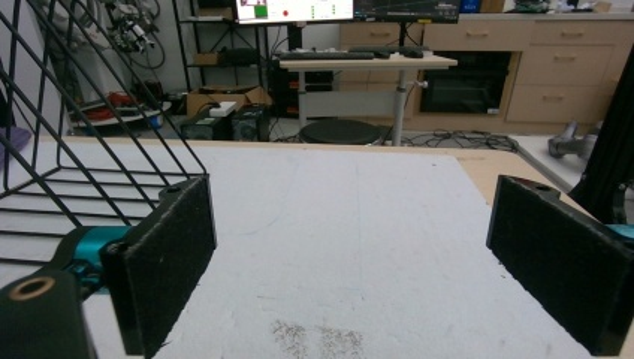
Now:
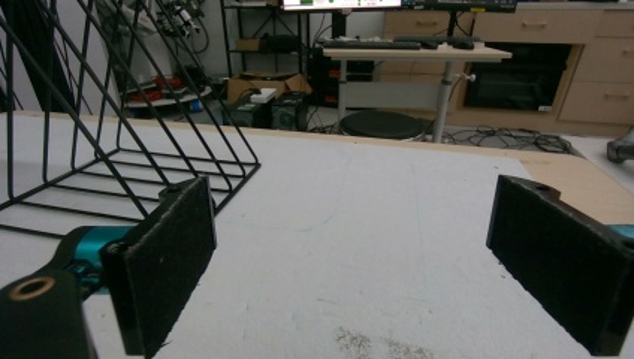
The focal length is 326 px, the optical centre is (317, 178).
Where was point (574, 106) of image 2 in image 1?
[518, 108]
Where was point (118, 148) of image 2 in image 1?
[59, 167]
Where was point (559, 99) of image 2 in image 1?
[505, 102]
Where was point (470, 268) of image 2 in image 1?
[402, 256]
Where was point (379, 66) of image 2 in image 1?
[337, 76]
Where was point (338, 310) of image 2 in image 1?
[276, 305]
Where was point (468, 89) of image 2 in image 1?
[423, 95]
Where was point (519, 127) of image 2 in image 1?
[472, 130]
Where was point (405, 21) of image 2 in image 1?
[360, 33]
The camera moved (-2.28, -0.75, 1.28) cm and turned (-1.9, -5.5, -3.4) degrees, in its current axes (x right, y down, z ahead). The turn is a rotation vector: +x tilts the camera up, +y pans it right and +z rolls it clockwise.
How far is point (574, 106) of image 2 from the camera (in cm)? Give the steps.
In image 1: (518, 108)
Lens distortion: small
With the camera's turn undone = (518, 108) rotated by (1.9, 5.5, 3.4) degrees = (570, 105)
Shift in x = 570 - 574 = -4 px, too small to triangulate
Estimated depth ≈ 224.3 cm
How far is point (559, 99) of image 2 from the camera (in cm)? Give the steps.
In image 1: (505, 102)
Lens distortion: small
With the camera's turn undone = (505, 102) rotated by (1.9, 5.5, 3.4) degrees = (556, 98)
Shift in x = 556 - 559 = -3 px, too small to triangulate
Estimated depth ≈ 226.2 cm
